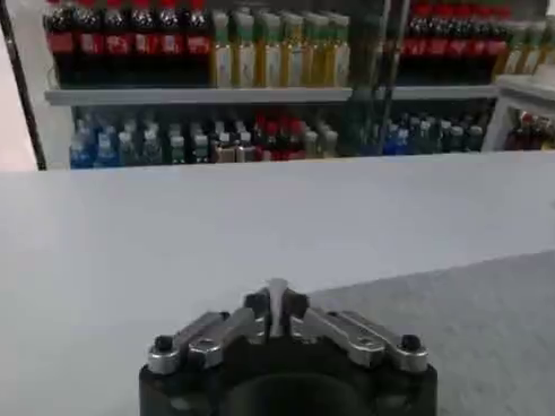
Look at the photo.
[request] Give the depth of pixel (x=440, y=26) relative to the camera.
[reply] Estimated at 108.8 centimeters.
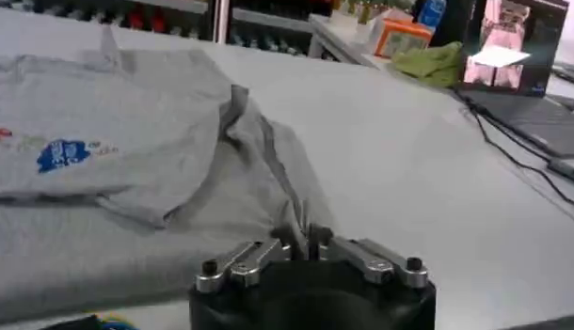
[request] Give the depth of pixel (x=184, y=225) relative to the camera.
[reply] Estimated at 23.0 centimeters.
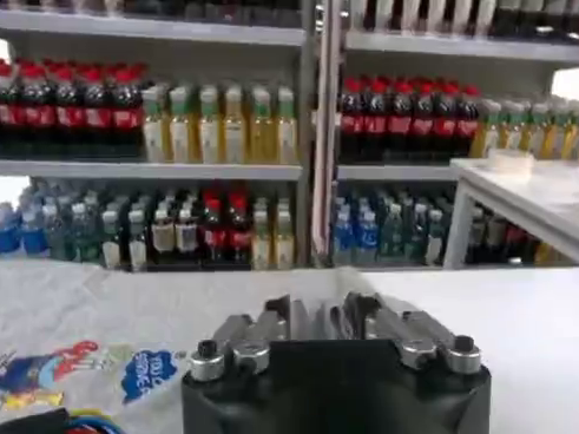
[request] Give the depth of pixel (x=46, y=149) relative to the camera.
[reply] Estimated at 108.7 centimeters.
